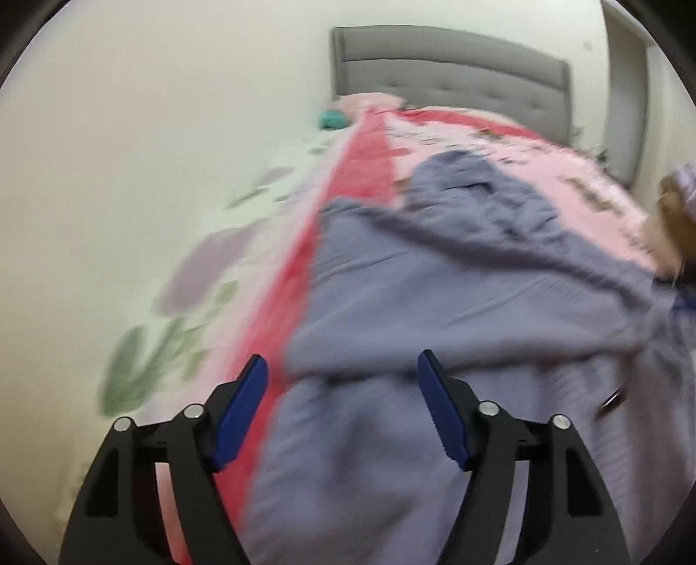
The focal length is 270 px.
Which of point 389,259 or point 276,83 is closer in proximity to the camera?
point 389,259

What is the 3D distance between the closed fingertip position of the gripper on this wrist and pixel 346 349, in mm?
57

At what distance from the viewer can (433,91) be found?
45.39 inches

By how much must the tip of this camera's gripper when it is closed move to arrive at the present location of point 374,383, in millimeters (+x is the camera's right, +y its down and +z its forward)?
(21, 28, 41)

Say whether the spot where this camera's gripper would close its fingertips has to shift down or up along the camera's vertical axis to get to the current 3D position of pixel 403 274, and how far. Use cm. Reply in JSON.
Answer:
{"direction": "up", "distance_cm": 5.0}

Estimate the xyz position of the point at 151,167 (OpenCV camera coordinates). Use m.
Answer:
(-0.330, -0.212, 0.332)

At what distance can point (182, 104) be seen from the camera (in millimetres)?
350

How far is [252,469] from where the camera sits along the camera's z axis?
0.144 meters

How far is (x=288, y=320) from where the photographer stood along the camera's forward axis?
0.782 feet

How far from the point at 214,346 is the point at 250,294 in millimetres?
69

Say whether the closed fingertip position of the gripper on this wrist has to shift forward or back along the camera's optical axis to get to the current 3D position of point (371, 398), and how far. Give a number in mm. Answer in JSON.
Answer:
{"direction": "forward", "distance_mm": 35}

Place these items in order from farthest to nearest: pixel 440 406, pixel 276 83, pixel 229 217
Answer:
pixel 276 83 → pixel 229 217 → pixel 440 406

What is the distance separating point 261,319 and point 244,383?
0.520 ft

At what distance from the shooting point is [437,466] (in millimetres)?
131

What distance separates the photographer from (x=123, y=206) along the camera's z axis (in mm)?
293

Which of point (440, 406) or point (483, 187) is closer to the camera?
point (440, 406)

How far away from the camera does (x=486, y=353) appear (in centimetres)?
18.3

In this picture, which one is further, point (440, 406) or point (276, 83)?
point (276, 83)

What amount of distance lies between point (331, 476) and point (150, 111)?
546 mm

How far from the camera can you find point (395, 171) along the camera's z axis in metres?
0.509

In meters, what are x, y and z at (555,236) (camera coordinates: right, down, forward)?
(0.312, -0.080, 0.297)

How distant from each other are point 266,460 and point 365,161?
23.57 inches

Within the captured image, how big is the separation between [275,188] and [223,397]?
62.1cm

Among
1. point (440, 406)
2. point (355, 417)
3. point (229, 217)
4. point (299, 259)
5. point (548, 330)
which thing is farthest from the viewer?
point (229, 217)

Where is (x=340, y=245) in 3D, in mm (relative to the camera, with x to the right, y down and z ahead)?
(-4, -44, 258)

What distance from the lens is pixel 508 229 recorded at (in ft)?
1.038

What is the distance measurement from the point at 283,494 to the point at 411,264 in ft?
0.743
